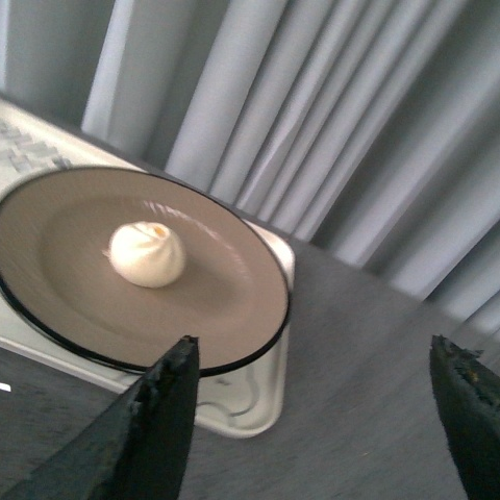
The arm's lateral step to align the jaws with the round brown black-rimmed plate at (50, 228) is 17.8 centimetres left.
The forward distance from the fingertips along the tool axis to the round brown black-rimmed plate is 20.4 centimetres.
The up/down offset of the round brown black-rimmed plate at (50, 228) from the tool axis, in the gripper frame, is 6.9 centimetres down.
